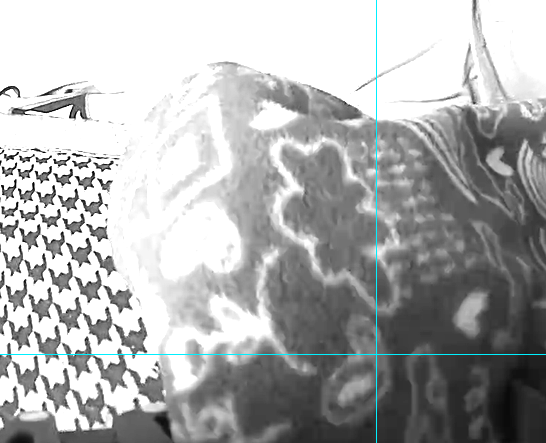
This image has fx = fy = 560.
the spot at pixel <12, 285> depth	33.1 centimeters
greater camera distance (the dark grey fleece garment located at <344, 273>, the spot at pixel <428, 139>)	the spot at pixel <428, 139>
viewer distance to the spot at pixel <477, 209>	13.4 centimeters
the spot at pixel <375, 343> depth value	10.1 centimeters
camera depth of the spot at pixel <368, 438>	9.5 centimeters
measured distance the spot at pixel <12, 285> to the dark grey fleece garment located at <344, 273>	29.4 centimeters
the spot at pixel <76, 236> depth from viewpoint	35.4 centimeters
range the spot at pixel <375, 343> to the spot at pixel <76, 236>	29.5 centimeters
